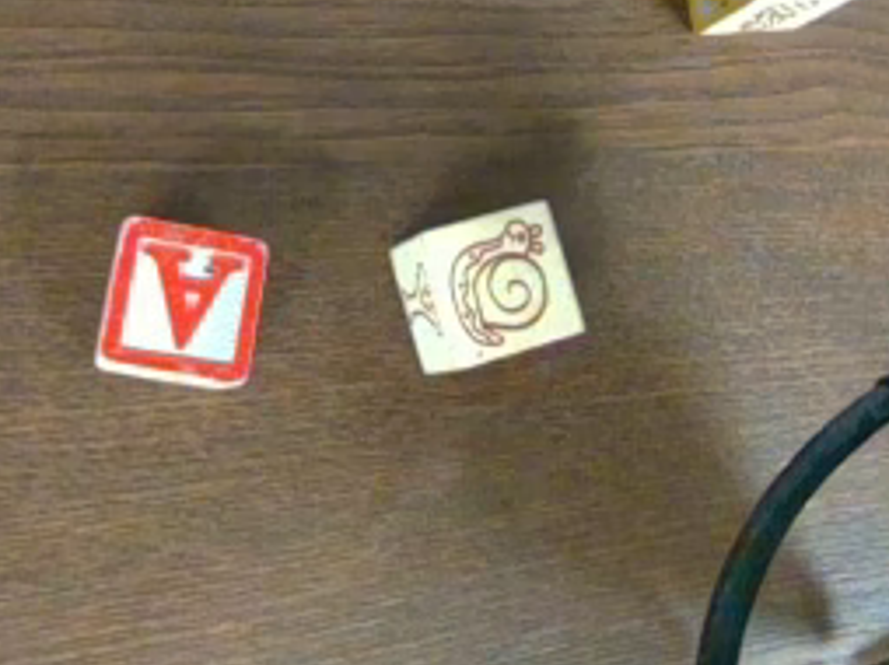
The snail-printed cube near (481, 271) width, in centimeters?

roughly 3.6 cm

